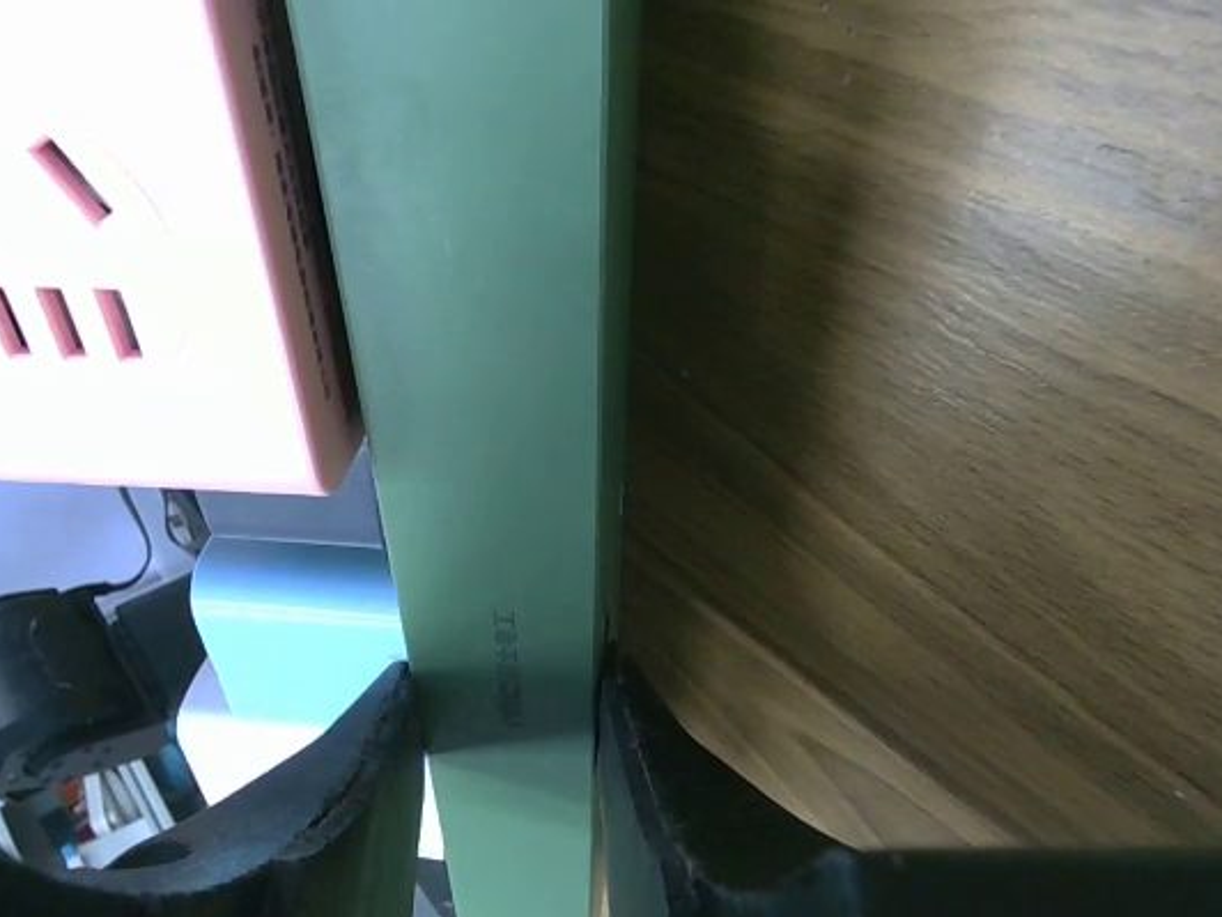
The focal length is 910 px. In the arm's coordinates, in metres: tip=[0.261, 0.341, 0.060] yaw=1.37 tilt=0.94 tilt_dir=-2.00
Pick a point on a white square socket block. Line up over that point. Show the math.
White square socket block: pixel (72, 276)
Going straight down, the gripper lands at: (665, 592)
Offset right in the image ≈ -0.008 m
Offset up in the image ≈ 0.077 m
Image right, in the arm's axes = (cos(yaw), sin(yaw)) = (cos(1.37), sin(1.37)) = (0.199, 0.980)
Image up, in the arm's axes = (-sin(yaw), cos(yaw)) = (-0.980, 0.199)
Move = offset right × image right + offset up × image up = -0.008 × (0.199, 0.980) + 0.077 × (-0.980, 0.199) = (-0.077, 0.007) m
Goal = tip + move = (0.261, 0.341) + (-0.077, 0.007) = (0.184, 0.348) m
Length of the move = √((-0.077)² + 0.007²) = 0.077 m
Lined up before the move (within 0.02 m)? 0.077 ≥ 0.02, so no
